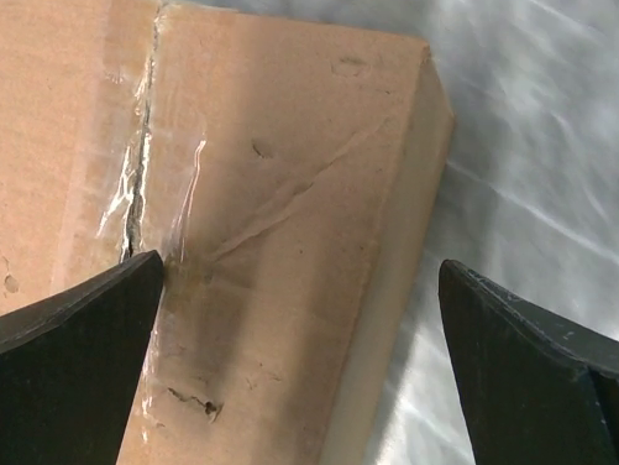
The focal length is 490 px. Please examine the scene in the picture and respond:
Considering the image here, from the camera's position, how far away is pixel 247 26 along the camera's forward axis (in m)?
0.132

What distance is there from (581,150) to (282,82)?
0.136 meters

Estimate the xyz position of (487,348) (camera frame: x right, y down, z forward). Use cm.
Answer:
(4.0, 2.6, 10.8)

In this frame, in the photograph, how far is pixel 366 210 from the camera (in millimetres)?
124

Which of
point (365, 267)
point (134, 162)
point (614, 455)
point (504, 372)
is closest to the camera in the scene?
point (614, 455)

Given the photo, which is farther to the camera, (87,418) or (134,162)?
(134,162)

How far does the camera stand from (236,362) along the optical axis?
5.42 inches

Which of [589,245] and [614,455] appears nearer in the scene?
[614,455]

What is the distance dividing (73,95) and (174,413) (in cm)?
10.4

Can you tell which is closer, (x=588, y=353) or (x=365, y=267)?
(x=588, y=353)

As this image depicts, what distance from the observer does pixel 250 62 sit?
133mm

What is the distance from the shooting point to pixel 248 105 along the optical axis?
135 millimetres

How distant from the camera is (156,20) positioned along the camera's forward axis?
14.3cm

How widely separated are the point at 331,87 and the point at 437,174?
0.091 meters

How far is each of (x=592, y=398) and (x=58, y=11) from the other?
0.177 meters

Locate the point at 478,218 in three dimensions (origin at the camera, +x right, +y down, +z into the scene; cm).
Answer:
(7.4, -0.6, 21.0)

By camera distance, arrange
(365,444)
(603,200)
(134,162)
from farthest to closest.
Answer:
(365,444) → (603,200) → (134,162)

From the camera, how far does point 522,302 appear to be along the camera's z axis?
0.106 metres

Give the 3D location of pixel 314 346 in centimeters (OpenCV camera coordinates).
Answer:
(0.1, 3.0, 13.0)

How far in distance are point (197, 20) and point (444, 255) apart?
0.141 m

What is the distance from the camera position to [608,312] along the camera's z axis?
195mm

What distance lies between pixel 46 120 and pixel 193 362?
0.303 ft

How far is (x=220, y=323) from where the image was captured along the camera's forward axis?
5.50 inches
